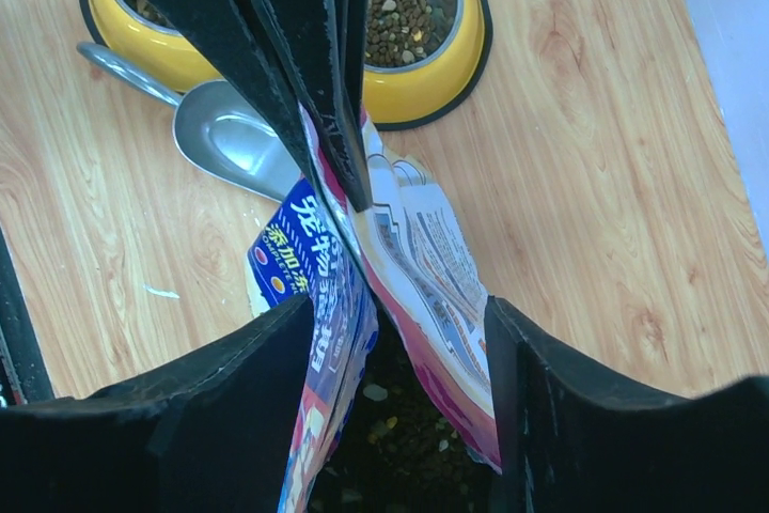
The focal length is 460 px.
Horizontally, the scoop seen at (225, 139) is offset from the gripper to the left.
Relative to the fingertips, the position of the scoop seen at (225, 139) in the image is higher.
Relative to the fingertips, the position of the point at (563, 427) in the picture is lower.
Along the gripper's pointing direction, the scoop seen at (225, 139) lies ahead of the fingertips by 265 mm.
